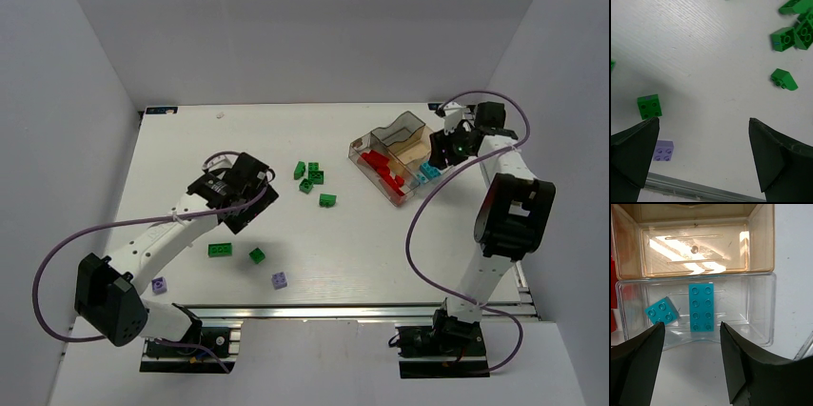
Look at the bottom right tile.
**Is the small cyan brick near (661, 310) right of the gripper or left of it? Tell me briefly.**
Going by the photo, left.

**Please check if the fingers are aligned to the long cyan brick near (701, 307) within 2 cm. (Y/N)**
N

